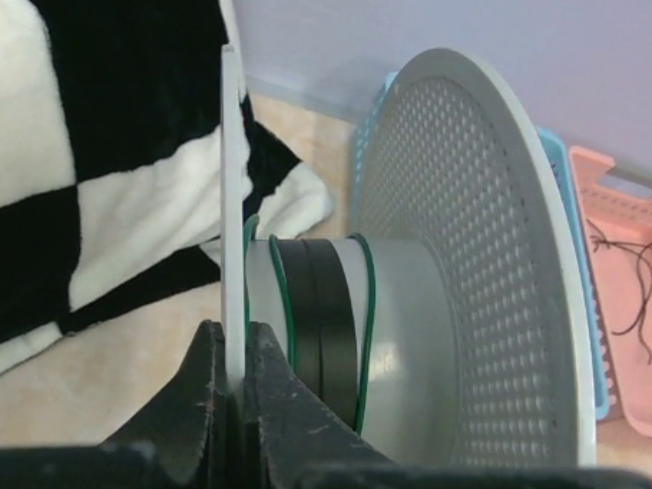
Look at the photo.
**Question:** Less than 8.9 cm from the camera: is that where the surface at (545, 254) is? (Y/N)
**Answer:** N

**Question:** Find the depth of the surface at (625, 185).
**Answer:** roughly 73.5 cm

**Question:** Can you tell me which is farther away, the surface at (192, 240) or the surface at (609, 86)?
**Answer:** the surface at (609, 86)

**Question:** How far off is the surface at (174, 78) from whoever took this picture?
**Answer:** roughly 37.3 cm

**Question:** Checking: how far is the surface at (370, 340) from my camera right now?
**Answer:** roughly 16.6 cm

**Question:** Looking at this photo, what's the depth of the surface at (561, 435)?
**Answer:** roughly 12.0 cm

